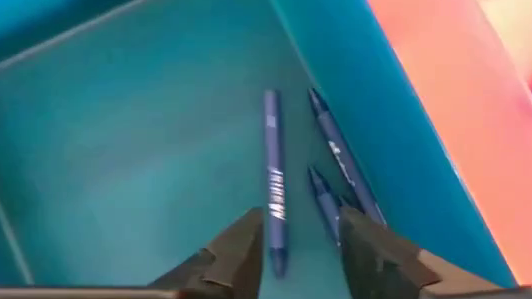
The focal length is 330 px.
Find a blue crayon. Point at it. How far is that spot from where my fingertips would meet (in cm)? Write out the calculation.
Where the fingertips would meet: pixel (307, 223), depth ≈ 11.0 cm
Blue crayon: pixel (276, 217), depth ≈ 15.5 cm
Forward = object depth − fingertip depth = 15.5 − 11.0 = 4.5 cm
Right of the fingertips ≈ -1.0 cm
Down from the fingertips ≈ 0.5 cm
Distance = √(forward² + right² + down²) = √(4.5² + (-1.0)² + 0.5²) = 4.6 cm
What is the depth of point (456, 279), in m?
0.062
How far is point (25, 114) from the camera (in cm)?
16.1
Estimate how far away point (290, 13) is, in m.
0.160
